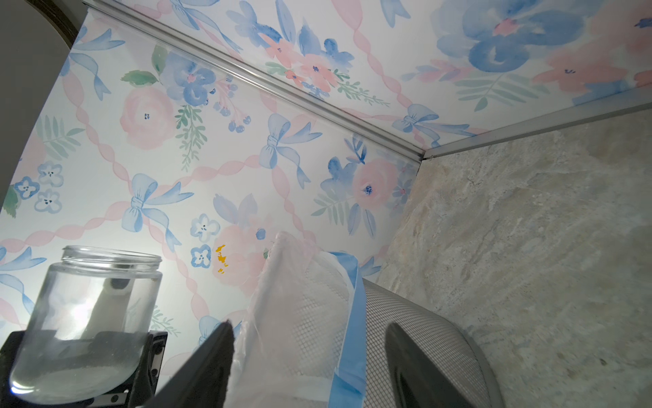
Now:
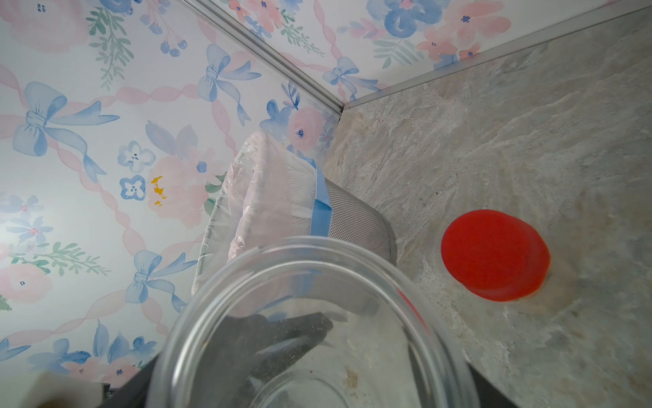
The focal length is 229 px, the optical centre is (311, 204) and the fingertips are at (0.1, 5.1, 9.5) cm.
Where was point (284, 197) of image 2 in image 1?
[284, 367]
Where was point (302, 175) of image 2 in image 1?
[326, 312]
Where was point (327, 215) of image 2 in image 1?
[353, 401]
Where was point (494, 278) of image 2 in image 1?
out of view
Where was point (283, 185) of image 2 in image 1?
[288, 341]
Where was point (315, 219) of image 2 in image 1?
[333, 404]
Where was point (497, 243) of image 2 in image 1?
out of view
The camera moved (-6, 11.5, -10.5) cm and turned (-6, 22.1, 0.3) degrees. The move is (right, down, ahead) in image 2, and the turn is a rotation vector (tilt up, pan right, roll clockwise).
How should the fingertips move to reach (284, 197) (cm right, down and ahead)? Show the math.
In image 1: (284, 367)
Lens distortion: small
Without the rotation = (284, 367) rotated by (6, -22.1, -0.3) degrees = (192, 351)
Parallax in y = 351 - 197 = 154 px
Pixels from centre = 351 - 204 = 147 px
Depth = (focal length * move down - pixels from centre * move ahead) / parallax = (229 * 11.5 - 147 * (-10.5)) / 154 = (2633.5 - (-1543.5)) / 154 = 4177 / 154 = 27.1 cm
Right of the camera ~ -3.3 cm
Down from the camera ~ -0.7 cm
Offset = (right, down, depth) - fingertips = (-3.3, -0.7, 27.1) - (0.1, 5.1, 9.5) = (-3.4, -5.8, 17.6) cm
Between the fingers? no
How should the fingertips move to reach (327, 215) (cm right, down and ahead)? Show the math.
In image 1: (353, 401)
Lens distortion: small
Without the rotation = (353, 401) rotated by (6, -22.1, -0.3) degrees = (265, 363)
Parallax in y = 363 - 215 = 148 px
Pixels from centre = 363 - 204 = 159 px
Depth = (focal length * move down - pixels from centre * move ahead) / parallax = (229 * 11.5 - 159 * (-10.5)) / 148 = (2633.5 - (-1669.5)) / 148 = 4303 / 148 = 29.1 cm
Right of the camera = (x - centre x) * depth / focal length = (327 - 311) * 29.1 / 229 = 2.0 cm
Down from the camera = (y - centre y) * depth / focal length = (215 - 204) * 29.1 / 229 = 1.4 cm
Offset = (right, down, depth) - fingertips = (2.0, 1.4, 29.1) - (0.1, 5.1, 9.5) = (1.9, -3.7, 19.6) cm
Between the fingers? no
